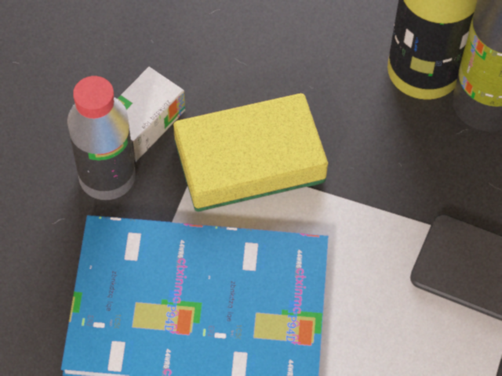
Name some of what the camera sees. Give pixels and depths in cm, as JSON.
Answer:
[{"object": "book", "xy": [195, 301], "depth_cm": 107.1}, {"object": "box", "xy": [150, 109], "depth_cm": 113.6}]

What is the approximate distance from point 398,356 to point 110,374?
0.224m

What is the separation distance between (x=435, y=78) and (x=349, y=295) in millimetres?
207

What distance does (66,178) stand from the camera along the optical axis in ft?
3.743

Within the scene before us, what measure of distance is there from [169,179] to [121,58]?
13.1 centimetres

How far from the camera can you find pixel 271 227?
1.118 metres

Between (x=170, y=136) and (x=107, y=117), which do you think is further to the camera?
(x=170, y=136)

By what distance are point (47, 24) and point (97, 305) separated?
28.8cm

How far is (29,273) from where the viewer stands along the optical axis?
1.097m

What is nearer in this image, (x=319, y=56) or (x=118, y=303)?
(x=118, y=303)

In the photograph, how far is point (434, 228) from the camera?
1.110m

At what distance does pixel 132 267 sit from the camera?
1.085 meters

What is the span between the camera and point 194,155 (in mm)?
1116

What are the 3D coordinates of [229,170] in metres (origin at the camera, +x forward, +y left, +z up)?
(1.109, 0.018, 0.014)

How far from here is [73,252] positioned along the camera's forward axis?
1.107 metres

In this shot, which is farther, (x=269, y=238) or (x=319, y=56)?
(x=319, y=56)

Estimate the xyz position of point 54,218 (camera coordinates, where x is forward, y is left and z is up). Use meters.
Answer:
(1.122, 0.162, -0.026)

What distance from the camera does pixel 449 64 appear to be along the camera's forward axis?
114.1 centimetres
